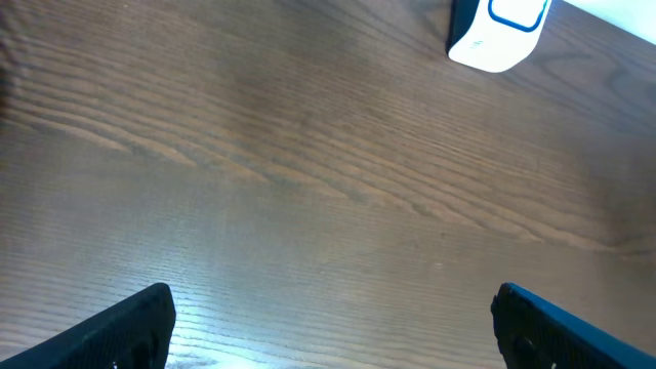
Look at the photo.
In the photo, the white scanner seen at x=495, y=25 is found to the right of the gripper.
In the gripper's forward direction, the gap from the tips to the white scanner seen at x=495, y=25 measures 0.332 m.
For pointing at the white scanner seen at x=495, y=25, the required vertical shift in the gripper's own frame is up.
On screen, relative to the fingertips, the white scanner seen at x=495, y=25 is higher.
